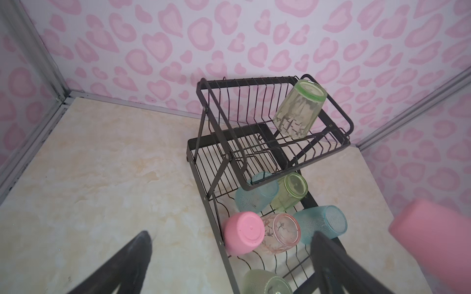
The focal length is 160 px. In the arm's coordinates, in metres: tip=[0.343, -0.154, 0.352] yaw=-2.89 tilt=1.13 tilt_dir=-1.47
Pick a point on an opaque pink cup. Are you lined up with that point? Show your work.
Opaque pink cup: pixel (244, 228)
Going straight down, the gripper lands at: (184, 266)
Offset right in the image ≈ 0.092 m
Offset up in the image ≈ 0.051 m
Image right, in the arm's axes = (cos(yaw), sin(yaw)) = (cos(-2.89), sin(-2.89)) = (-0.969, -0.249)
Image up, in the arm's axes = (-sin(yaw), cos(yaw)) = (0.249, -0.969)
Move = offset right · image right + offset up · image up = 0.092 · (-0.969, -0.249) + 0.051 · (0.249, -0.969) = (-0.076, -0.072) m
Target = tip + move = (0.343, -0.154) + (-0.076, -0.072) = (0.267, -0.226) m
Distance to move = √((-0.076)² + (-0.072)²) = 0.105 m
Lined up (within 0.02 m)? 0.105 ≥ 0.02, so no
